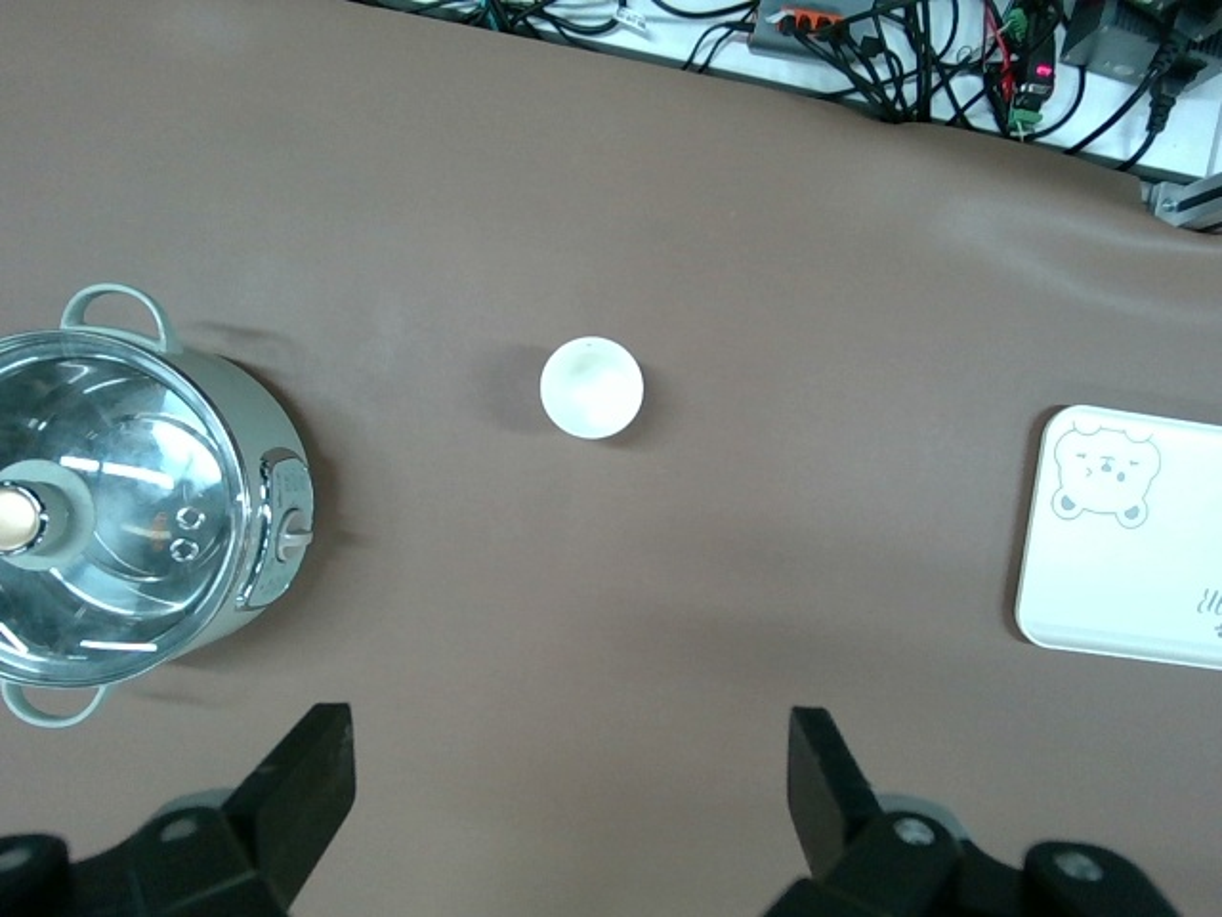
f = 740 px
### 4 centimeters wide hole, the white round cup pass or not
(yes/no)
no

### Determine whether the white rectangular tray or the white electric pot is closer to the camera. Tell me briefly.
Closer: the white electric pot

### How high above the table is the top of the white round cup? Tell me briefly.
It reaches 8.2 centimeters.

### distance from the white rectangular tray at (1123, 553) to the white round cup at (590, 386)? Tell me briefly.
That's roughly 51.4 centimeters.

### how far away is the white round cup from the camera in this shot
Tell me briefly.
Depth: 57.2 centimeters.

